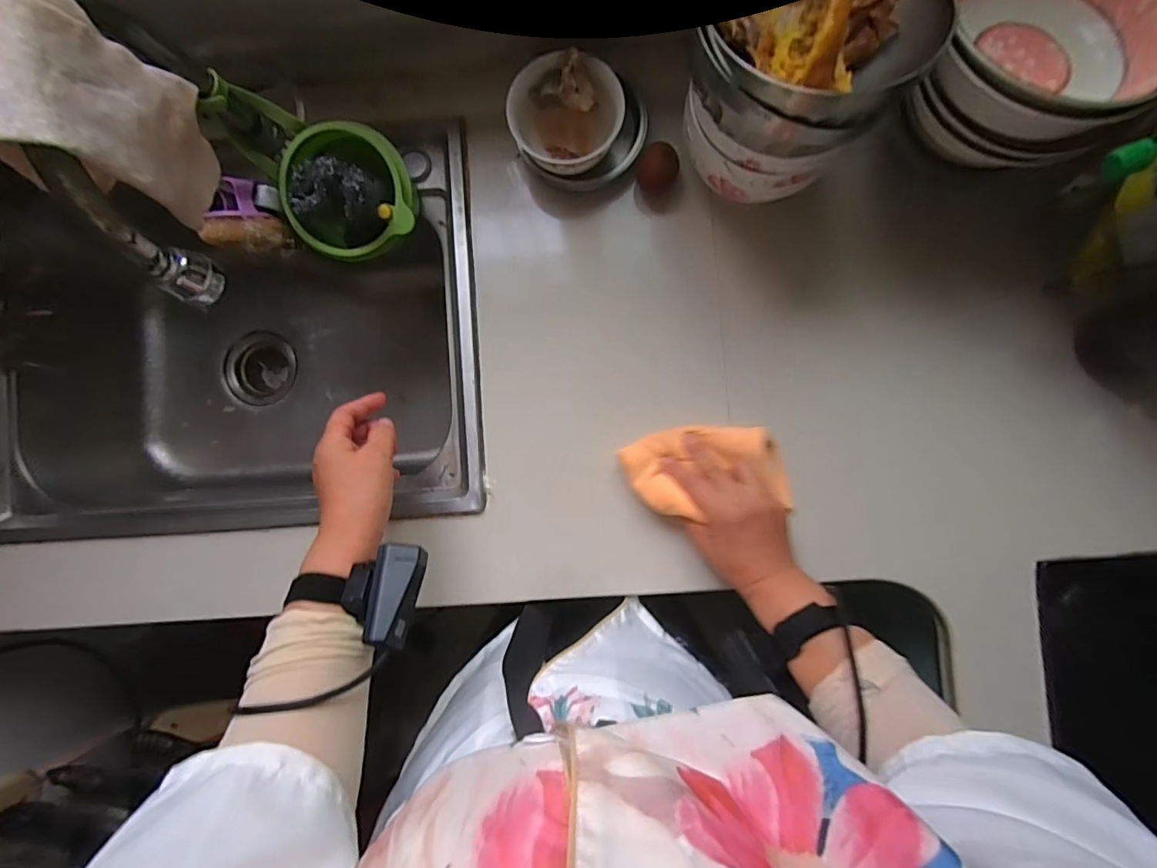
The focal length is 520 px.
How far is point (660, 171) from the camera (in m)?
0.523
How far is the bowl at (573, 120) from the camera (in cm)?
52.9
